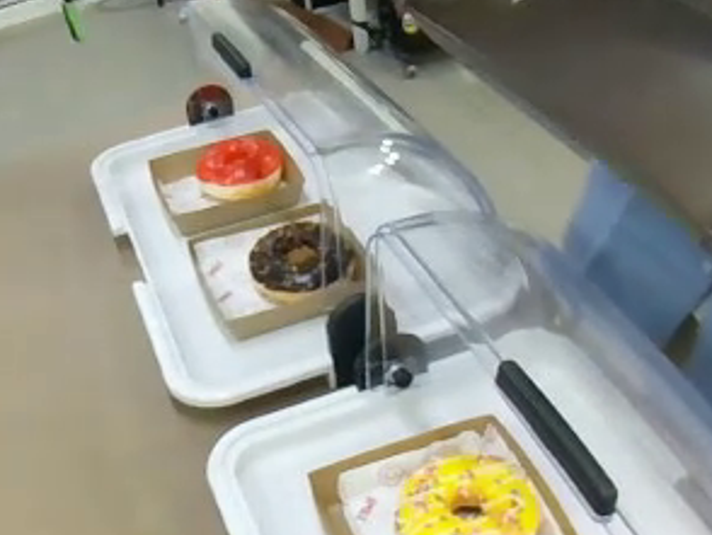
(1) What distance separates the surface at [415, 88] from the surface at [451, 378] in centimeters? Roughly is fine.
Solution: 246
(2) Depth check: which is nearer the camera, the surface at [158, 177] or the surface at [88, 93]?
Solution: surface at [158, 177]
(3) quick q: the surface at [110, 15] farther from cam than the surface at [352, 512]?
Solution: Yes.
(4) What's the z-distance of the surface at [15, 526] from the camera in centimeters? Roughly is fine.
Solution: 60
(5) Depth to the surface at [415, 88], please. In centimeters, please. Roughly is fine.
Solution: 302
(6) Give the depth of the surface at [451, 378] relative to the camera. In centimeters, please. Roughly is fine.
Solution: 66
